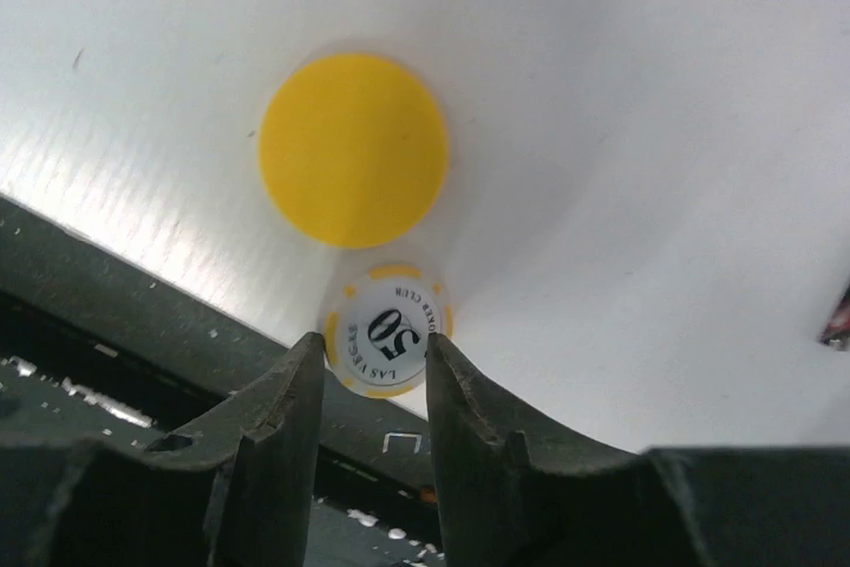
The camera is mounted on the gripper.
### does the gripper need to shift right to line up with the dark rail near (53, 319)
No.

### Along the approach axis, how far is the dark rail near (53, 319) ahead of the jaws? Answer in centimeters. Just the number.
1.1

